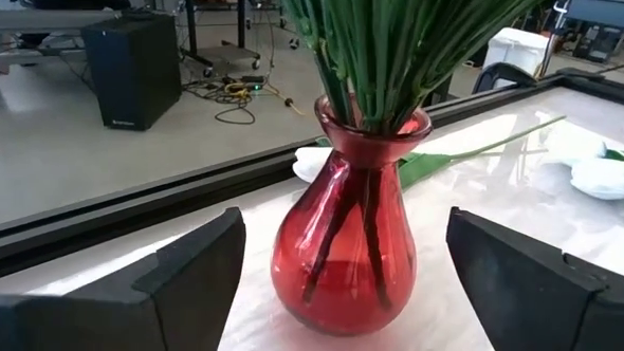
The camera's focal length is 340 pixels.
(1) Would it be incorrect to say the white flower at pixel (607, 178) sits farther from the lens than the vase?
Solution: no
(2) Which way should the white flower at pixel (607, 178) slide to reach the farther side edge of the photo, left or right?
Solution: left
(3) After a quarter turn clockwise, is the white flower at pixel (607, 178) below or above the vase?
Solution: below
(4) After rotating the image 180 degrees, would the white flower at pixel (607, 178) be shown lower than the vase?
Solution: yes
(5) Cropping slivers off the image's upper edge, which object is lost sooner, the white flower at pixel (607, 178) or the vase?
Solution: the white flower
